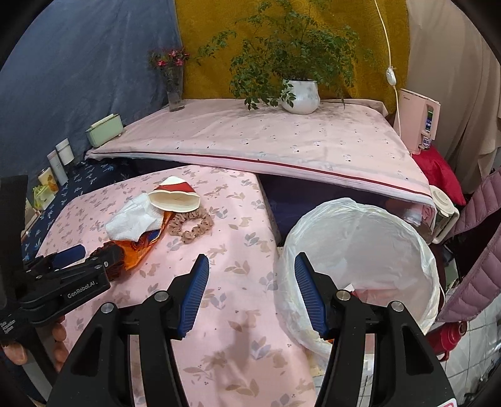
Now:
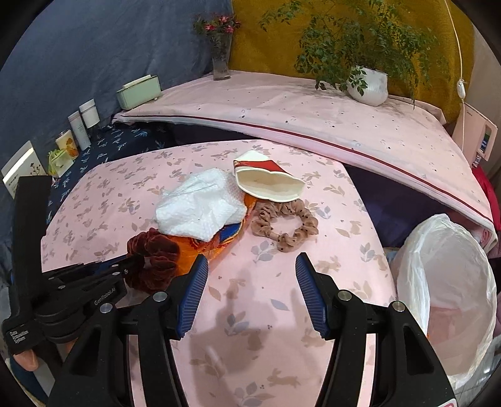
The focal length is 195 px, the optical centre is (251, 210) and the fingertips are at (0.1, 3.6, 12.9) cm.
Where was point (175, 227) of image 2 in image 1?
[117, 234]
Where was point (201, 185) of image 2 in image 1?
[133, 206]
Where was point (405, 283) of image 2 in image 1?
[282, 259]
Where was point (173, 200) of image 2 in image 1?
[115, 218]
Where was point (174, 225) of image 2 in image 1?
[117, 233]
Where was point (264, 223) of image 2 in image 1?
[175, 226]
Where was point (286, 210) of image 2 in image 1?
[192, 216]
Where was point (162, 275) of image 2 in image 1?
[117, 270]
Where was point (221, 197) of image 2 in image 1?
[145, 212]
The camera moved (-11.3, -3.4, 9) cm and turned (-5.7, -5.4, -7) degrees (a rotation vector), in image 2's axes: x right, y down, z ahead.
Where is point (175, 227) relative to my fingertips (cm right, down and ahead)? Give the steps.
In image 1: (117, 234)
Lens distortion: too large to triangulate
Depth by eye ~ 18.3 cm
Right of the camera ~ -7.6 cm
Down from the camera ~ 1.6 cm
From the fingertips = (right, down, depth) - fingertips = (-7.6, 1.6, 18.3) - (0.1, 3.6, 12.9) = (-7.7, -2.0, 5.4) cm
Between the fingers? no
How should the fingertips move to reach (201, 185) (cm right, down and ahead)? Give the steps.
In image 1: (133, 206)
Lens distortion: too large to triangulate
Depth by eye ~ 22.1 cm
Right of the camera ~ -5.9 cm
Down from the camera ~ -2.9 cm
From the fingertips = (right, down, depth) - fingertips = (-5.9, -2.9, 22.1) - (0.1, 3.6, 12.9) = (-6.0, -6.5, 9.2) cm
Between the fingers? no
